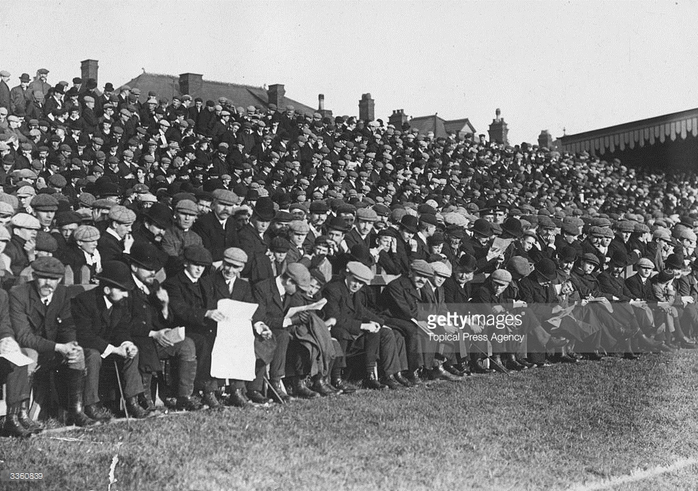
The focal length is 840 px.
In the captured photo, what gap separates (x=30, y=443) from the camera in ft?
19.4

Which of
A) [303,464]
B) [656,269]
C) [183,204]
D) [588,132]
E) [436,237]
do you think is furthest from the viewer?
[588,132]

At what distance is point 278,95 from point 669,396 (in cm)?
3029

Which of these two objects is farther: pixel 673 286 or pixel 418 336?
pixel 673 286

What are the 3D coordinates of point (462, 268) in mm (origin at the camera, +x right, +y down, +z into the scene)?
(1358, 273, 10102)

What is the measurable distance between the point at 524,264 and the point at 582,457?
413cm

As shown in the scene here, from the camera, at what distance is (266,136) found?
19.1 meters

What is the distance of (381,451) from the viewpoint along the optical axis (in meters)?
6.25

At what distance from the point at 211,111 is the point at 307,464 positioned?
14.1 metres

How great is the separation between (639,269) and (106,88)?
11.8m

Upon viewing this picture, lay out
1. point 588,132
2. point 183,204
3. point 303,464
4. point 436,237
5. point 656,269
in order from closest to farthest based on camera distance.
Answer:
point 303,464, point 183,204, point 436,237, point 656,269, point 588,132

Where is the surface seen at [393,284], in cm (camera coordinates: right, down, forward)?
(49, 42, 920)

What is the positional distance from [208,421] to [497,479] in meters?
2.35

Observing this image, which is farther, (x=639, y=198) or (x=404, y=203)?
(x=639, y=198)

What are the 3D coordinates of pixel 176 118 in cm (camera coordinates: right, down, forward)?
(-370, -271, 1809)

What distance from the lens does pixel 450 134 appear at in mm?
27750

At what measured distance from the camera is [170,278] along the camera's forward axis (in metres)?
7.45

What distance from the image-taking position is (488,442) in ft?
22.2

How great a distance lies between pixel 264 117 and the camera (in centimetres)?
2066

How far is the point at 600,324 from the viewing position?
1100 cm

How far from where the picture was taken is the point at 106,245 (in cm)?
809

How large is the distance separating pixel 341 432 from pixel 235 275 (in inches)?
70.6

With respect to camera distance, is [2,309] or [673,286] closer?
[2,309]
